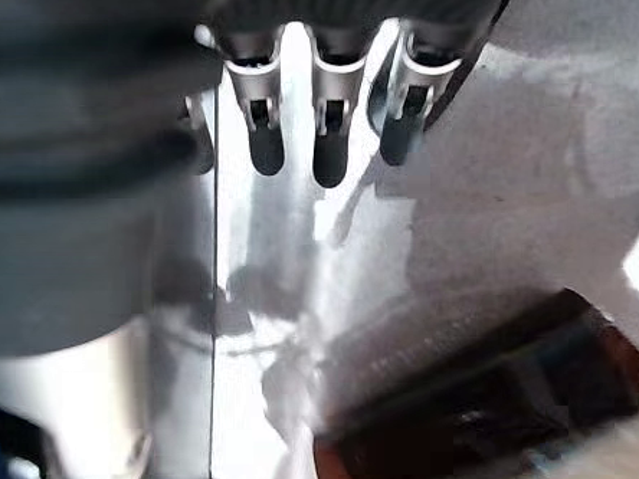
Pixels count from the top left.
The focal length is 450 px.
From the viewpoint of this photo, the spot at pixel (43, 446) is 7.9 centimetres away.
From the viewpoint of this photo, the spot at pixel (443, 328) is 59.2 centimetres away.
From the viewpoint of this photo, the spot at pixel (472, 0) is 7.9 centimetres away.
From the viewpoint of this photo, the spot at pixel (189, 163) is 6.7 centimetres away.
